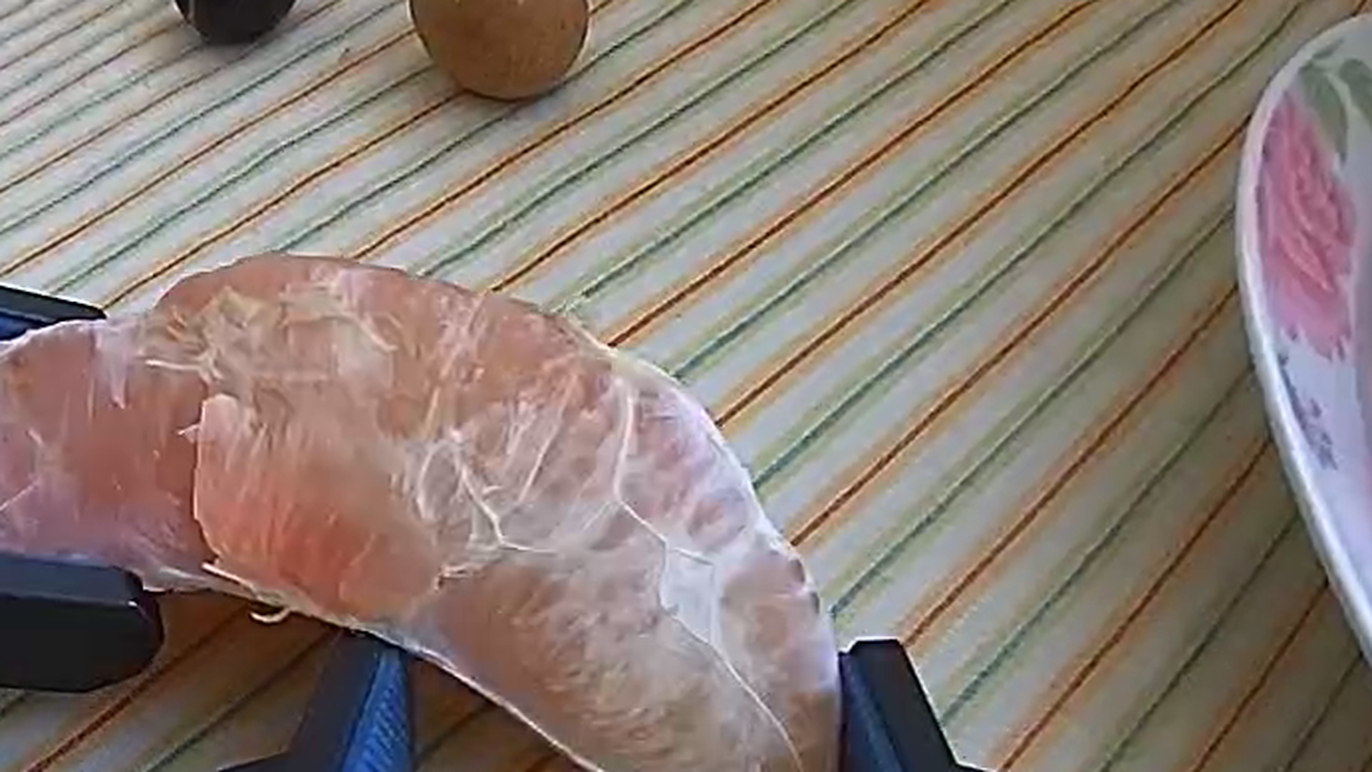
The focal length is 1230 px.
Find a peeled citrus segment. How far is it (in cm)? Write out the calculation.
Position in the image: (449, 471)
Edge pixels: (366, 628), (502, 295)
Size in pixels = sqrt((502 - 366)**2 + (628 - 295)**2) = 360 px
Actual size ~ 3.5 cm
Depth = focal length * actual size / size in pixels = 1230 * 3.5 / 360 = 12.0 cm
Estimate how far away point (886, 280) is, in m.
0.175
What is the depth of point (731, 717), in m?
0.110
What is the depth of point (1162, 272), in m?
0.177
